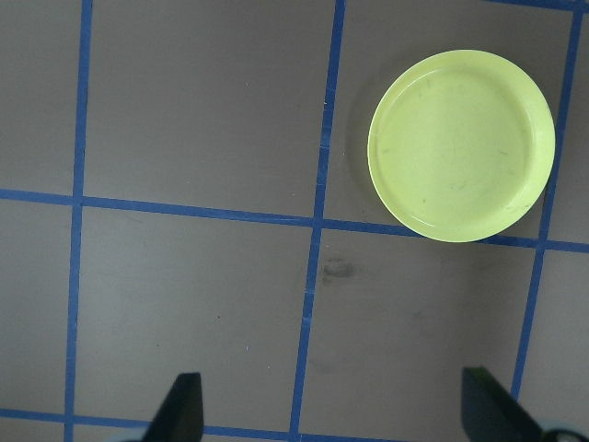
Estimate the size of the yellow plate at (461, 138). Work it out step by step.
Physical size ~ 18.6 cm
Opposite edges: (461, 51), (461, 241)
Size in pixels = 241 - 51 = 190 px
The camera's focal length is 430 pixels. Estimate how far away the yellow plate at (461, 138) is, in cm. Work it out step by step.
Distance from the camera = focal length * physical size / size in pixels = 430 * 18.6 / 190 = 42.1 cm
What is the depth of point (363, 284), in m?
0.449
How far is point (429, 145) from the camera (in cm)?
42.9
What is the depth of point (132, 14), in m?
0.409
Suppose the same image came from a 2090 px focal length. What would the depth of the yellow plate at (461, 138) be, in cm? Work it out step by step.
Distance from the camera = focal length * physical size / size in pixels = 2090 * 18.6 / 190 = 204.6 cm
